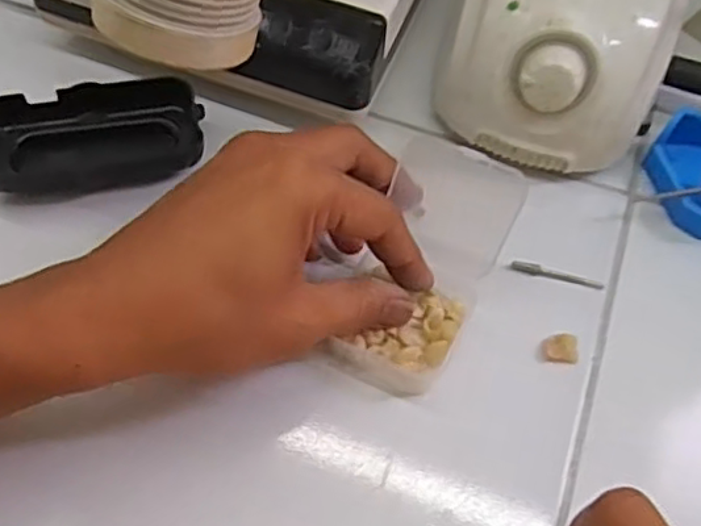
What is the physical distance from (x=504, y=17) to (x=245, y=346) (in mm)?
206

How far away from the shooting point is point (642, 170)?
40.5 centimetres

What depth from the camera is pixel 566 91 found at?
0.350 m

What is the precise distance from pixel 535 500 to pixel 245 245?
0.536 ft

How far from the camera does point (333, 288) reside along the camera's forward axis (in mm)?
297

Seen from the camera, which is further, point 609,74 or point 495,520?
point 609,74

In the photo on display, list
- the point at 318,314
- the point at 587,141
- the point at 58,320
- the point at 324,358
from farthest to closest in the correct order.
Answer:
the point at 587,141 → the point at 324,358 → the point at 318,314 → the point at 58,320

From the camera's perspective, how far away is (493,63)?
14.51 inches

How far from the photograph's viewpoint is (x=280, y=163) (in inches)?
10.93

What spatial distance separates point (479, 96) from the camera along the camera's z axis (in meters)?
0.375

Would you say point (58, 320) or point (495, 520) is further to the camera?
point (495, 520)

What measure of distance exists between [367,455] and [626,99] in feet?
0.672

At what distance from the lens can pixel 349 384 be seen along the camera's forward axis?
1.102ft

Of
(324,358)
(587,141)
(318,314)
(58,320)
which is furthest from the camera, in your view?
(587,141)

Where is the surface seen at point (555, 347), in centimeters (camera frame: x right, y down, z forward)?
(9.1, 3.8, 34.6)

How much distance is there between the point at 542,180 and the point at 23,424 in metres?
0.276

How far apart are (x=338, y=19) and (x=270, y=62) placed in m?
0.038

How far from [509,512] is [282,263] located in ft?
0.465

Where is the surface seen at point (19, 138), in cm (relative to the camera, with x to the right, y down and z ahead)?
(-17.0, -6.4, 37.3)

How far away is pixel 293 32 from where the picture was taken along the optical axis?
0.360 metres

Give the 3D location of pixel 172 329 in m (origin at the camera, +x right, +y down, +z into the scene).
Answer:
(-0.062, 0.023, 0.256)

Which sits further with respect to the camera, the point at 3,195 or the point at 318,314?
the point at 3,195

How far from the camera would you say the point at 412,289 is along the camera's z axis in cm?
33.8
